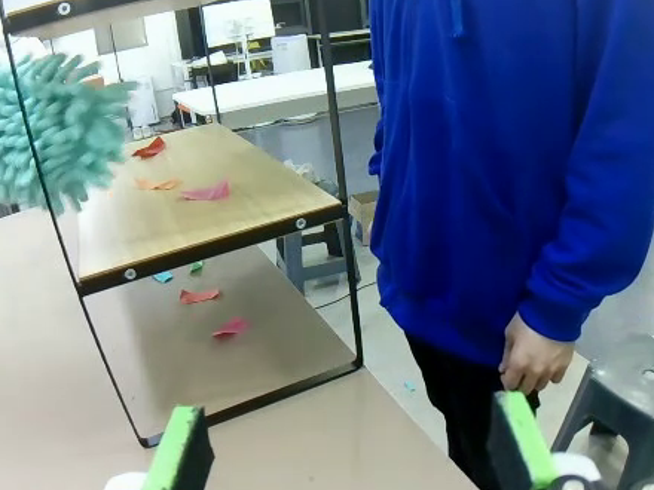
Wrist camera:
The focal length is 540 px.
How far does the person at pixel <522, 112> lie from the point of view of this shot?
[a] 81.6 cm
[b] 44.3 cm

b

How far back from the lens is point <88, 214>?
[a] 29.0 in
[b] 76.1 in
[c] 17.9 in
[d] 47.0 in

c

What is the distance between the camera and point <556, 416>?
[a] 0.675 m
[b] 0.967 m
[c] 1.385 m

c

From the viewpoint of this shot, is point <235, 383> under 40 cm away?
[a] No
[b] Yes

a

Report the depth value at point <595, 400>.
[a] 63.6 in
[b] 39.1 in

b

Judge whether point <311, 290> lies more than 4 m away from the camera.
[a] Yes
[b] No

b

